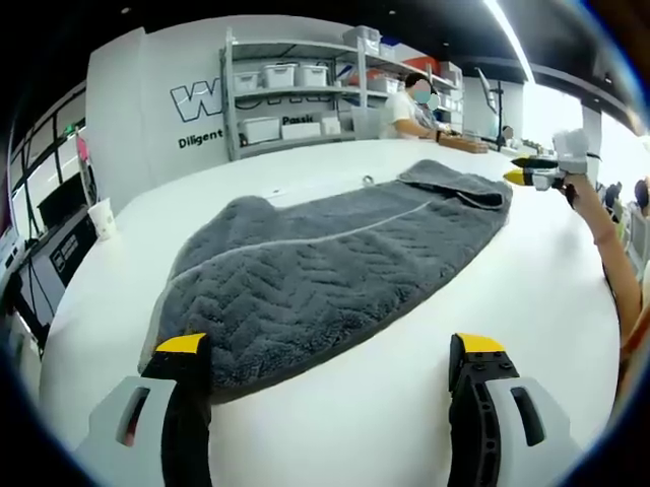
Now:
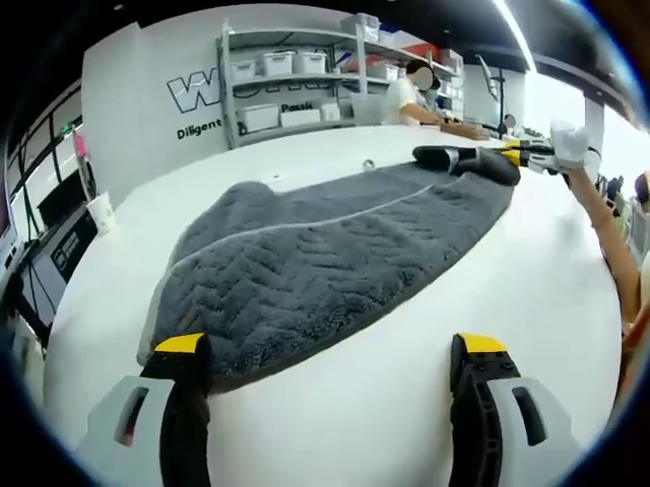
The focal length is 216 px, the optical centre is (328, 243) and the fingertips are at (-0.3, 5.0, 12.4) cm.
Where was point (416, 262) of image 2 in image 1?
[413, 280]
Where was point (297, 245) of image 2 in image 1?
[297, 261]
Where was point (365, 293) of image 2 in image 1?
[361, 310]
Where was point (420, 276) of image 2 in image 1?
[416, 293]
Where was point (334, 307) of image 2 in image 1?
[331, 323]
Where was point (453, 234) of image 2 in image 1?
[449, 252]
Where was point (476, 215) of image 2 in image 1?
[473, 232]
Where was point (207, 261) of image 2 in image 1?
[208, 274]
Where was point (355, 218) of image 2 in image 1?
[354, 235]
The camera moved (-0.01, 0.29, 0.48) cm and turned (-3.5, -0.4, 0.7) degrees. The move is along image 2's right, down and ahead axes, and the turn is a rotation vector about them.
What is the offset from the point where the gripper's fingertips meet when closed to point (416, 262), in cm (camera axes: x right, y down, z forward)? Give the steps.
Match in image 1: (413, 280)
Lens distortion: small
With the camera's turn undone = (413, 280) rotated by (3.5, 0.4, -0.7) degrees = (414, 266)
Parallax in y = 266 - 262 = 4 px, too small to triangulate
Depth: about 15.8 cm
Right of the camera: about 6.9 cm
Down from the camera: about 1.4 cm
From the fingertips = (right, down, depth) - fingertips = (6.9, 1.4, 15.8) - (-0.3, 5.0, 12.4) = (7.2, -3.6, 3.4) cm
Is that point where the fingertips would close? no
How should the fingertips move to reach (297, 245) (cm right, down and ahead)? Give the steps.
Match in image 1: (297, 261)
Lens distortion: small
With the camera's turn undone = (297, 261) rotated by (3.5, 0.4, -0.7) degrees = (299, 248)
Parallax in y = 248 - 245 = 3 px, too small to triangulate
Depth: about 18.0 cm
Right of the camera = (x - centre x) * depth / focal length = (297 - 328) * 18.0 / 216 = -2.6 cm
Down from the camera = (y - centre y) * depth / focal length = (245 - 243) * 18.0 / 216 = 0.2 cm
From the fingertips = (right, down, depth) - fingertips = (-2.6, 0.2, 18.0) - (-0.3, 5.0, 12.4) = (-2.3, -4.8, 5.6) cm
Is that point where the fingertips would close? no
